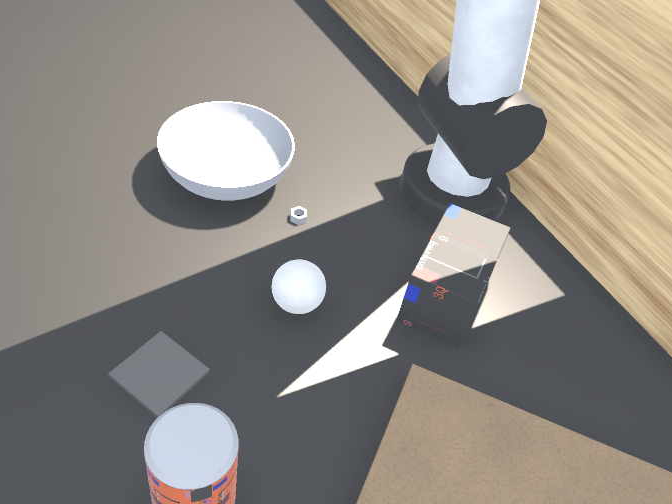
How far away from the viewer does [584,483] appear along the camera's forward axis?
0.608 m

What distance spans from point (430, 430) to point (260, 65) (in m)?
0.635

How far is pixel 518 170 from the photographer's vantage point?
87.9 cm

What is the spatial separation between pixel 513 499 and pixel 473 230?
0.276 meters

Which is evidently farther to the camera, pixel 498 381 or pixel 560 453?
pixel 498 381

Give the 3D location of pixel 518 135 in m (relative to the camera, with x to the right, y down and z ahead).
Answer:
(0.201, -0.128, 0.755)

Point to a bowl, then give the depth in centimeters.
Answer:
(225,149), 87.6 centimeters

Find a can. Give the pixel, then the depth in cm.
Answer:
[192, 456], 47.0 cm

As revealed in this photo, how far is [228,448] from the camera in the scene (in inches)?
18.79

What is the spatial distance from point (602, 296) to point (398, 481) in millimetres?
362

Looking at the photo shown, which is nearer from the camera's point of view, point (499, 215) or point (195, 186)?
point (195, 186)

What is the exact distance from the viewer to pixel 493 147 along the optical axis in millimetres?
753

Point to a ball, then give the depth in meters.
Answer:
[298,286], 0.679 meters

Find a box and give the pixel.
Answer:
(452, 275)

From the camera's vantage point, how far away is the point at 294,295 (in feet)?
2.232

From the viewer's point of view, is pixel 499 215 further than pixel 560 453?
Yes

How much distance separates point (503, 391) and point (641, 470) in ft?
0.455

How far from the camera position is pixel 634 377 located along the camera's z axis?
72.3 centimetres

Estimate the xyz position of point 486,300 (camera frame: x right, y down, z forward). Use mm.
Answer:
(169, 54, 768)

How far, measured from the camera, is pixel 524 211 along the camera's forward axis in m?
0.880

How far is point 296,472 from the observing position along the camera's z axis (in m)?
0.600
